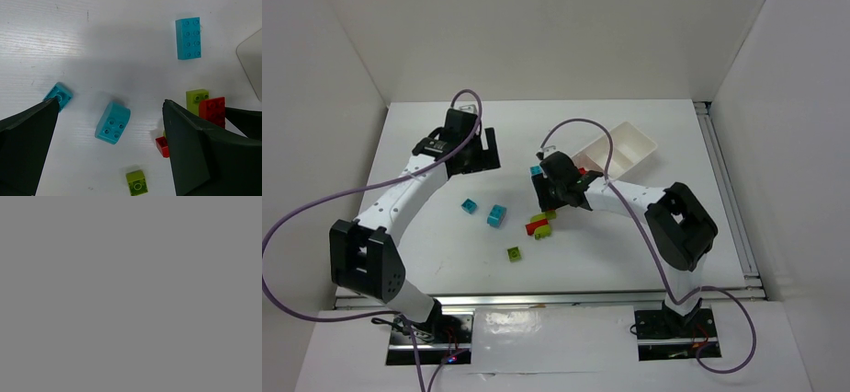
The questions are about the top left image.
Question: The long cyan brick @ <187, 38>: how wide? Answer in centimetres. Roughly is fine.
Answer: About 4 centimetres, judging by the image.

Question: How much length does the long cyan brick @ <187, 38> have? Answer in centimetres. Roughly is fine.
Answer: around 6 centimetres

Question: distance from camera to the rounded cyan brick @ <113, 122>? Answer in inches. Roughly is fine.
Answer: Maybe 11 inches.

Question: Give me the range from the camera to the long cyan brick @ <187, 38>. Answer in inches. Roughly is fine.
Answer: Close to 11 inches.

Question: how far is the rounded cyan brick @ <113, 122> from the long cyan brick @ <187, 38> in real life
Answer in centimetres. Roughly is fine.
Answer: ~17 centimetres

